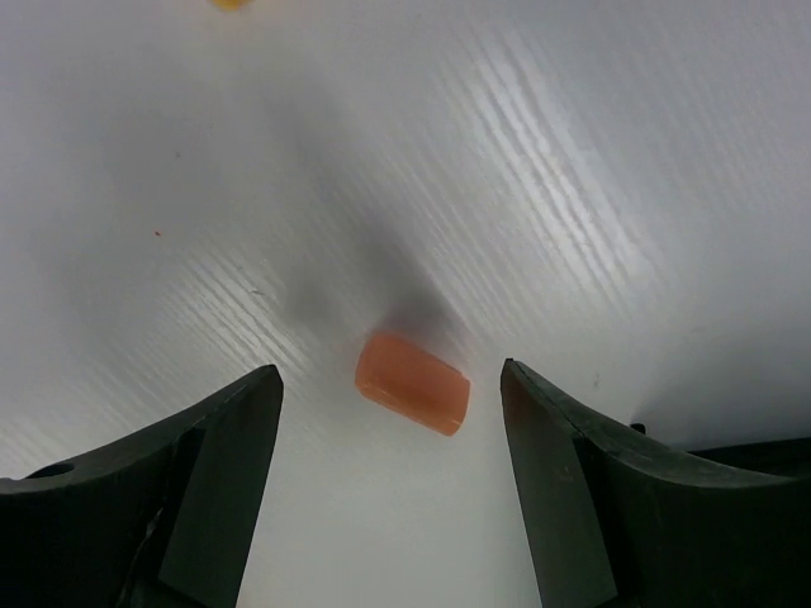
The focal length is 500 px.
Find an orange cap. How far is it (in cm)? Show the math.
Pixel: (403, 379)
Edge pixels: (360, 356), (466, 408)
Size in pixels = sqrt((466 - 360)**2 + (408 - 356)**2) = 118 px
Real size ~ 4.3 cm
Depth = focal length * real size / size in pixels = 500 * 4.3 / 118 = 18.2 cm
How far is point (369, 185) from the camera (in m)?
0.166
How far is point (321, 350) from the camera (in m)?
0.186
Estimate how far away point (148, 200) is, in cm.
16.4
